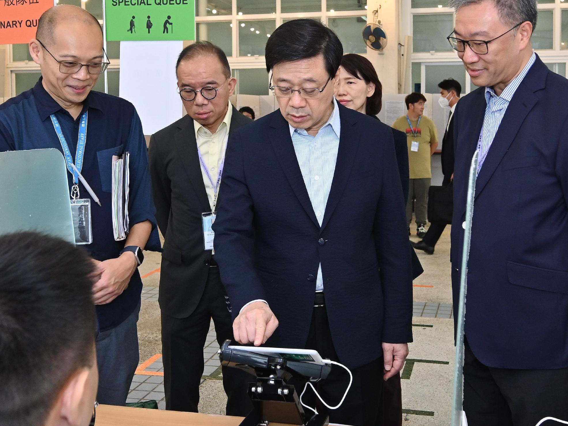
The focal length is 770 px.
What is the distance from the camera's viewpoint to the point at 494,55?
2053 mm

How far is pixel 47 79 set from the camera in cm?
230

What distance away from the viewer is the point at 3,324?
0.79 metres

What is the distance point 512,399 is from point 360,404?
0.44m

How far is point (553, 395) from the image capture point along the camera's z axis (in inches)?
78.7

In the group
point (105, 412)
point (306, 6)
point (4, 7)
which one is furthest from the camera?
point (306, 6)

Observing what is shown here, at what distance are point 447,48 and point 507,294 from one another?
1067 cm

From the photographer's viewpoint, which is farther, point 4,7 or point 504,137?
point 4,7

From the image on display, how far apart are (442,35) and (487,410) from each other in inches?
428

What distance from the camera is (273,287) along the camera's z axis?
7.24ft

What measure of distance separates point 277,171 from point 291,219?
0.14m

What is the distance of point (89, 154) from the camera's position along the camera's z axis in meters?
2.36

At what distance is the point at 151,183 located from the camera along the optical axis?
9.58 feet

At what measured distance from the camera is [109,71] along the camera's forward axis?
13502 millimetres

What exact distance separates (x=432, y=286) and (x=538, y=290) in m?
4.79

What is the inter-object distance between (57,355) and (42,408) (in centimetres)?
6

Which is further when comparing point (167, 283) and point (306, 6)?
point (306, 6)

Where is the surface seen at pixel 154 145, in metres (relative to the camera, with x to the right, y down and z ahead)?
(-0.51, -0.26, 3.13)

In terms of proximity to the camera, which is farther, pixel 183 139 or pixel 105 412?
pixel 183 139

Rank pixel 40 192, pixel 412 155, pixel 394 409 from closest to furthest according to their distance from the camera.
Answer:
1. pixel 40 192
2. pixel 394 409
3. pixel 412 155

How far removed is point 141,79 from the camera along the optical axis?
4023 mm

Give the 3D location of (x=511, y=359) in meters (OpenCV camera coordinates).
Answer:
(0.61, 0.39, 2.01)

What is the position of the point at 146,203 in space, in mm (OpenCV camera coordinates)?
(-435, -26, 2485)
